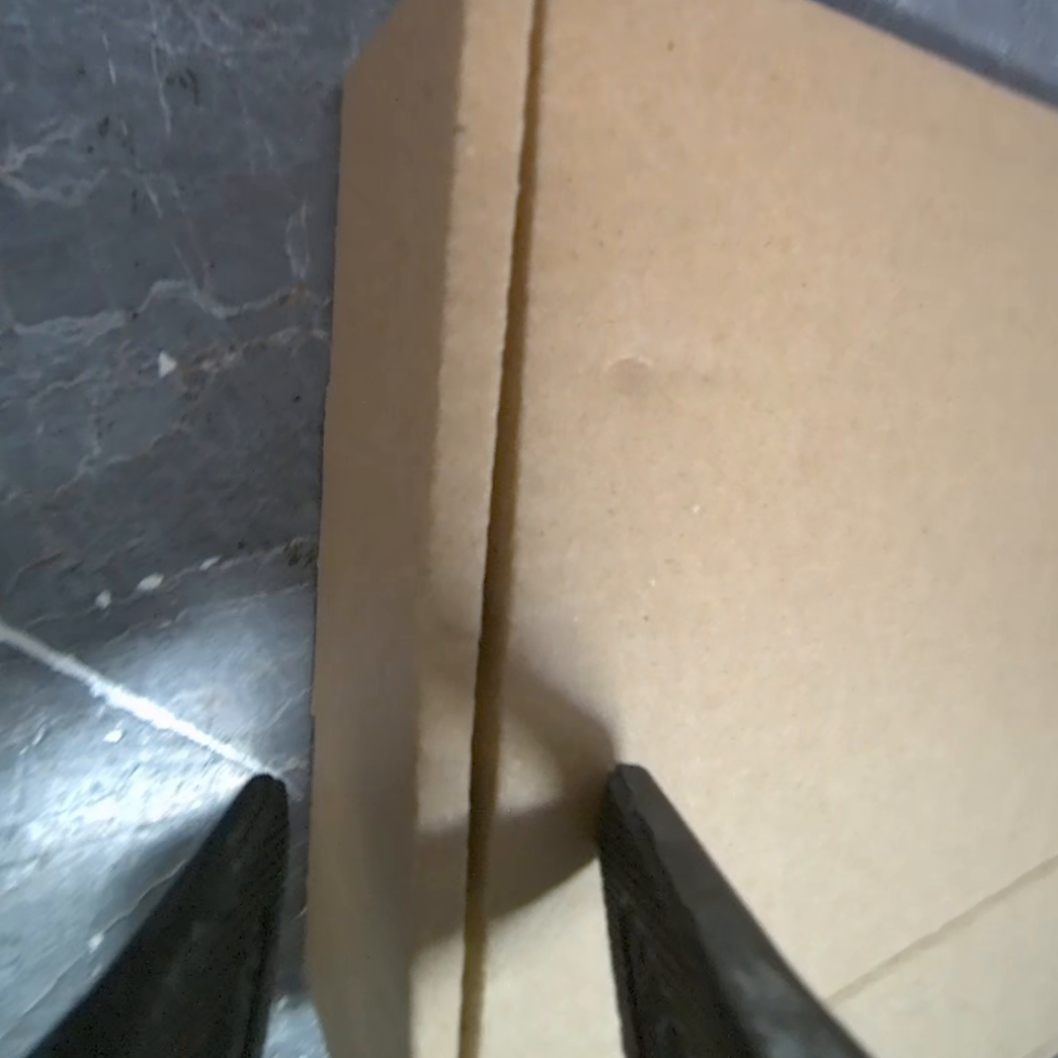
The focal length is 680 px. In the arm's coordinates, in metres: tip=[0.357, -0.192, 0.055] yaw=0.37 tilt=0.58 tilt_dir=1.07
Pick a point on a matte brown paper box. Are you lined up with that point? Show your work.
Matte brown paper box: at (806, 361)
Spot straight below the gripper: (438, 823)
Error right in the image ≈ 0.056 m
Error up in the image ≈ 0.059 m
Image right, in the arm's axes = (cos(yaw), sin(yaw)) = (cos(0.37), sin(0.37)) = (0.932, 0.362)
Image up, in the arm's axes = (-sin(yaw), cos(yaw)) = (-0.362, 0.932)
Move = error right × image right + error up × image up = 0.056 × (0.932, 0.362) + 0.059 × (-0.362, 0.932) = (0.031, 0.075) m
New position = tip + move = (0.357, -0.192) + (0.031, 0.075) = (0.388, -0.117) m
Distance to move = √(0.031² + 0.075²) = 0.081 m
Lined up (within 0.02 m)? 0.081 ≥ 0.02, so no
